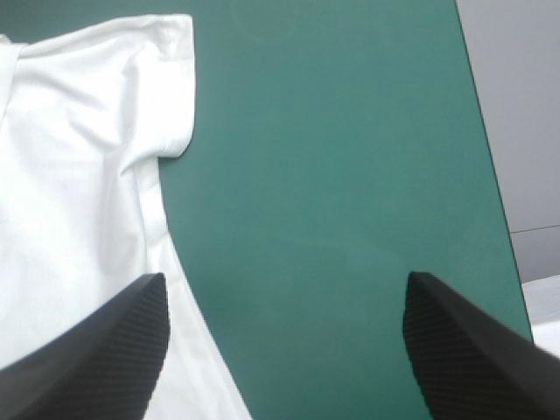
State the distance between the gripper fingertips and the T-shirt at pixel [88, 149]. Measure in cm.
26.8
